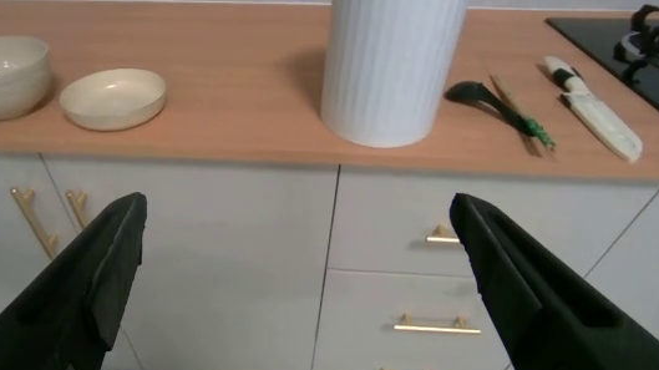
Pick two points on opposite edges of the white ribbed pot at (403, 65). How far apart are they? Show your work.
True size ≈ 12.4 cm
Endpoints: (326, 57), (447, 71)
Size in pixels = √((447 − 326)² + (71 − 57)²) = 122 px
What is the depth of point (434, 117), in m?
0.453
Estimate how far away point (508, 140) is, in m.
0.468
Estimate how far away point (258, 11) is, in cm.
81.7
